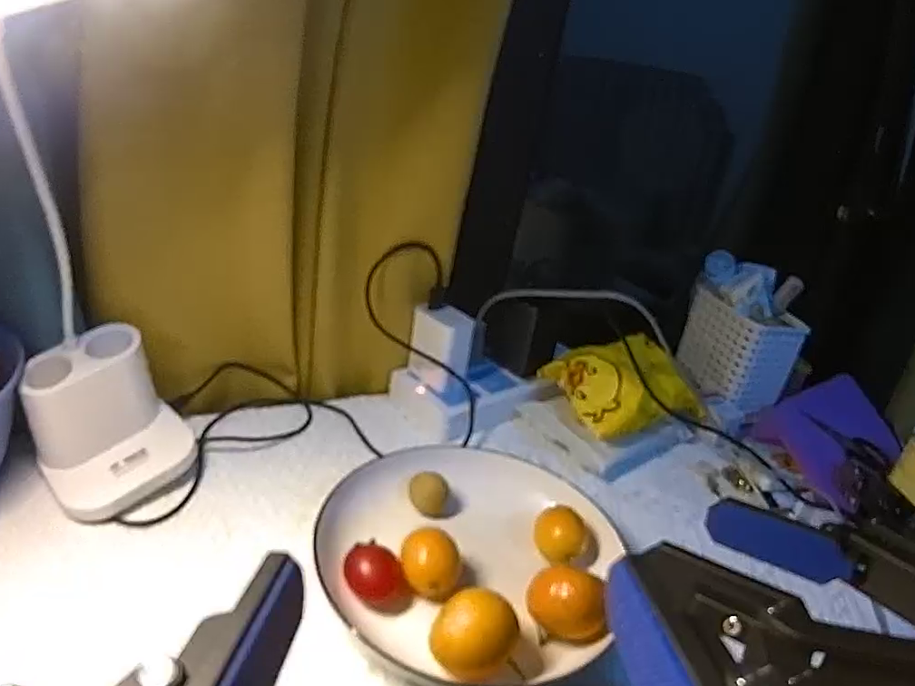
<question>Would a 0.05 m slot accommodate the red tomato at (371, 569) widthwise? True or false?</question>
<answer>true</answer>
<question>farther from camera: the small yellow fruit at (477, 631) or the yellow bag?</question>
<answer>yellow bag</answer>
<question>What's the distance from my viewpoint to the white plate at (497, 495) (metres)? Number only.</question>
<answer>0.362</answer>
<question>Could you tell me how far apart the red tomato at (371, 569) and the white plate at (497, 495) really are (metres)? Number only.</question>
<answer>0.118</answer>
